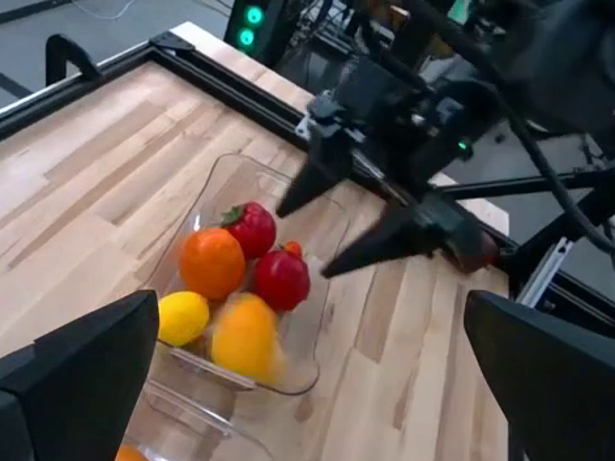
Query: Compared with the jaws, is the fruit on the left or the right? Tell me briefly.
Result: Left, no doubt.
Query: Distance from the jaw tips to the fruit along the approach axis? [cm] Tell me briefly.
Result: Looks like 24.5cm.
